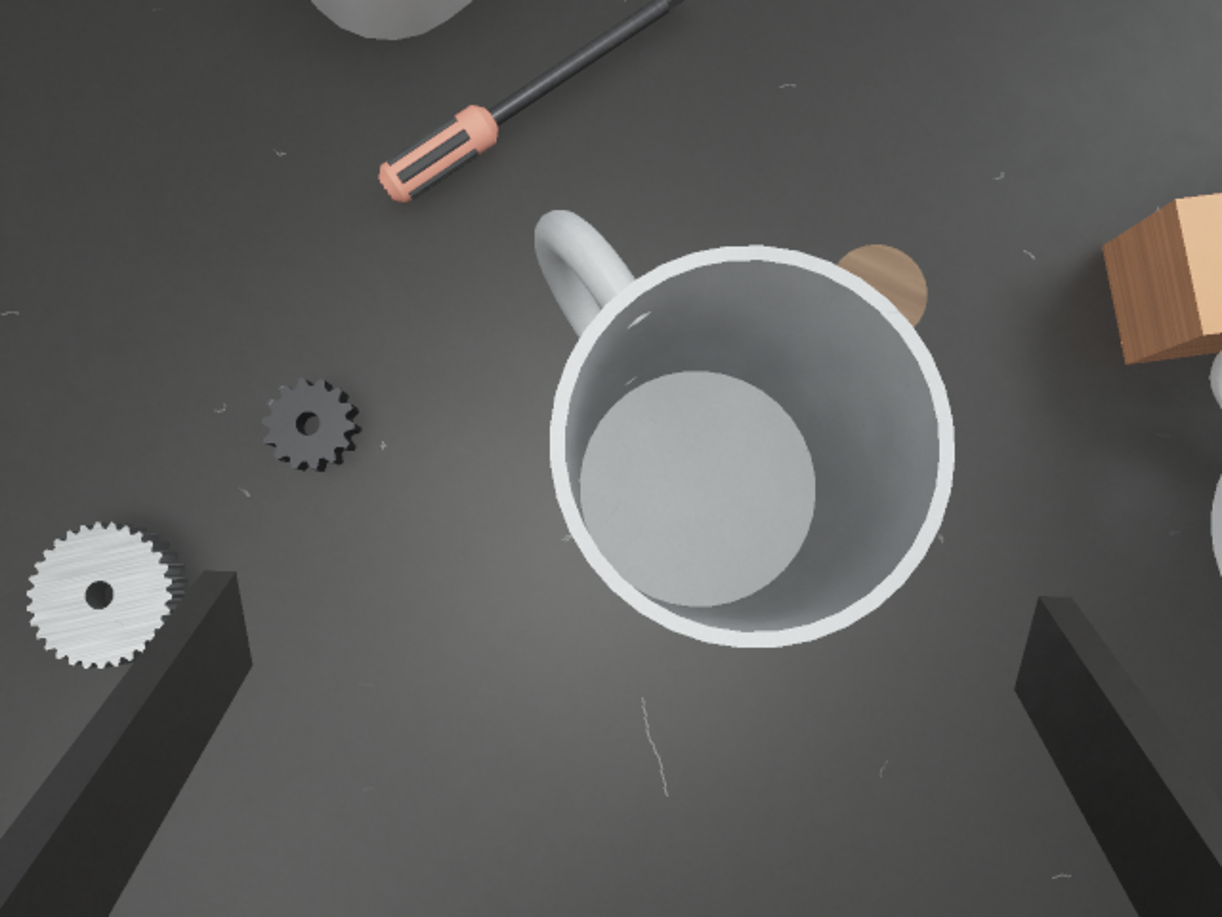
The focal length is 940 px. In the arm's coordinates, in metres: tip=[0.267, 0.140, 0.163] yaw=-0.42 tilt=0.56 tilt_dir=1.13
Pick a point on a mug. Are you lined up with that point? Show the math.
Mug: pixel (743, 436)
Going straight down, the gripper lands at: (616, 591)
Error right in the picture ≈ 0.038 m
Error up in the picture ≈ 0.049 m
Picture right, in the arm's axes = (cos(yaw), sin(yaw)) = (cos(-0.42), sin(-0.42)) = (0.913, -0.408)
Picture up, in the arm's axes = (-sin(yaw), cos(yaw)) = (0.408, 0.913)
Move = error right × picture right + error up × picture up = 0.038 × (0.913, -0.408) + 0.049 × (0.408, 0.913) = (0.055, 0.029) m
New position = tip + move = (0.267, 0.140) + (0.055, 0.029) = (0.322, 0.169) m
Distance to move = √(0.055² + 0.029²) = 0.062 m
Lined up (within 0.02 m)? 0.062 ≥ 0.02, so no
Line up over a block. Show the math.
Block: pixel (1169, 281)
Going straight down, the gripper lands at: (616, 591)
Error right in the picture ≈ 0.159 m
Error up in the picture ≈ 0.095 m
Picture right, in the arm's axes = (cos(yaw), sin(yaw)) = (cos(-0.42), sin(-0.42)) = (0.913, -0.408)
Picture up, in the arm's axes = (-sin(yaw), cos(yaw)) = (0.408, 0.913)
Move = error right × picture right + error up × picture up = 0.159 × (0.913, -0.408) + 0.095 × (0.408, 0.913) = (0.184, 0.022) m
New position = tip + move = (0.267, 0.140) + (0.184, 0.022) = (0.451, 0.162) m
Distance to move = √(0.184² + 0.022²) = 0.185 m
Already lined up (within 0.02 m)? 0.185 ≥ 0.02, so no
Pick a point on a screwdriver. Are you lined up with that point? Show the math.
Screwdriver: pixel (484, 123)
Going straight down, the gripper lands at: (616, 591)
Error right in the picture ≈ -0.047 m
Error up in the picture ≈ 0.145 m
Picture right, in the arm's axes = (cos(yaw), sin(yaw)) = (cos(-0.42), sin(-0.42)) = (0.913, -0.408)
Picture up, in the arm's axes = (-sin(yaw), cos(yaw)) = (0.408, 0.913)
Move = error right × picture right + error up × picture up = -0.047 × (0.913, -0.408) + 0.145 × (0.408, 0.913) = (0.016, 0.152) m
New position = tip + move = (0.267, 0.140) + (0.016, 0.152) = (0.283, 0.292) m
Distance to move = √(0.016² + 0.152²) = 0.153 m
Lined up (within 0.02 m)? 0.153 ≥ 0.02, so no
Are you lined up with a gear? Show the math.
Gear: pixel (296, 417)
Going straight down, the gripper lands at: (616, 591)
Error right in the picture ≈ -0.101 m
Error up in the picture ≈ 0.050 m
Picture right, in the arm's axes = (cos(yaw), sin(yaw)) = (cos(-0.42), sin(-0.42)) = (0.913, -0.408)
Picture up, in the arm's axes = (-sin(yaw), cos(yaw)) = (0.408, 0.913)
Move = error right × picture right + error up × picture up = -0.101 × (0.913, -0.408) + 0.050 × (0.408, 0.913) = (-0.072, 0.087) m
New position = tip + move = (0.267, 0.140) + (-0.072, 0.087) = (0.195, 0.227) m
Distance to move = √((-0.072)² + 0.087²) = 0.113 m
Lined up (within 0.02 m)? 0.113 ≥ 0.02, so no
